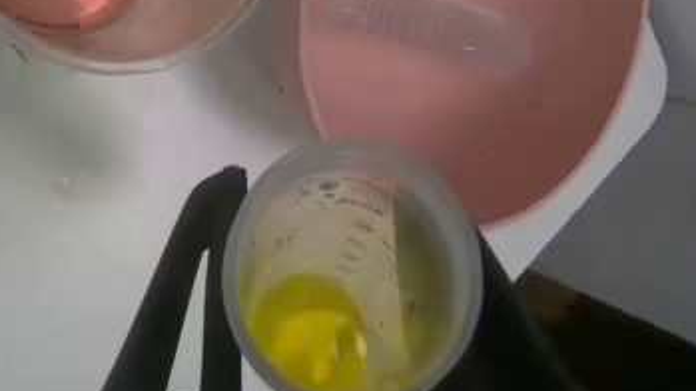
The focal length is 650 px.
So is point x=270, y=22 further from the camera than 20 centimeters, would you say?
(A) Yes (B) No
(A)
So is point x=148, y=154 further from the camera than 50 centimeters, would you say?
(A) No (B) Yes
(A)
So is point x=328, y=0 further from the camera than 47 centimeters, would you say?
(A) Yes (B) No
(B)
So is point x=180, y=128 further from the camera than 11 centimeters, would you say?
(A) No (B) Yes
(B)
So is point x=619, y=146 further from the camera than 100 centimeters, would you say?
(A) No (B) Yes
(A)
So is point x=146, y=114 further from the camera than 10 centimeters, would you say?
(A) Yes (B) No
(A)
